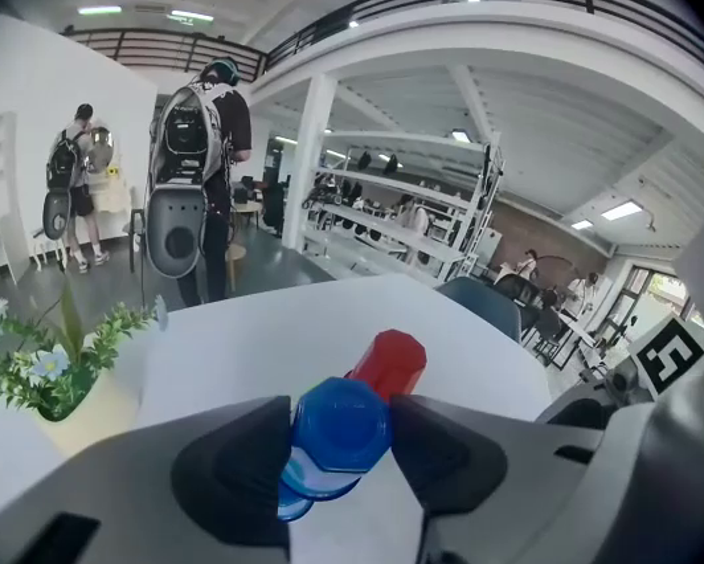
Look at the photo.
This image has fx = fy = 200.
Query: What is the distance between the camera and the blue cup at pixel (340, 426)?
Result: It's roughly 8 cm from the lens.
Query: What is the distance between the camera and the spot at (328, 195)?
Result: It's roughly 247 cm from the lens.
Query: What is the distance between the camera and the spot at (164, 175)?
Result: It's roughly 68 cm from the lens.
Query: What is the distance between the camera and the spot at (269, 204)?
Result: It's roughly 357 cm from the lens.
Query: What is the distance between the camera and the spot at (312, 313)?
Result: It's roughly 43 cm from the lens.
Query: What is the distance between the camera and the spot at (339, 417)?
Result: It's roughly 8 cm from the lens.
